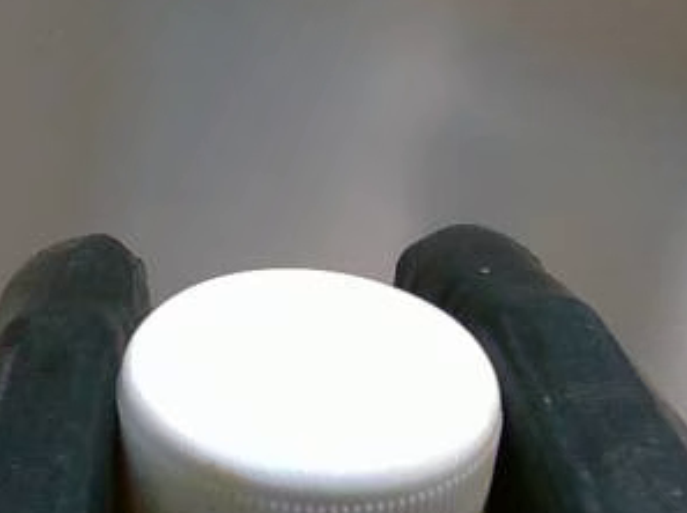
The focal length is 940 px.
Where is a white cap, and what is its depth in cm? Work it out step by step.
Location: (311, 412)
Edge pixels: (128, 465), (491, 465)
Span in the image = 491 − 128 = 363 px
Actual span ≈ 2.4 cm
Depth = focal length × actual span ÷ span in the image = 940 × 2.4 ÷ 363 = 6.2 cm
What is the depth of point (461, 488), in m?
0.061
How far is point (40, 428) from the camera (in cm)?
6.2
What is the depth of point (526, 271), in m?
0.080
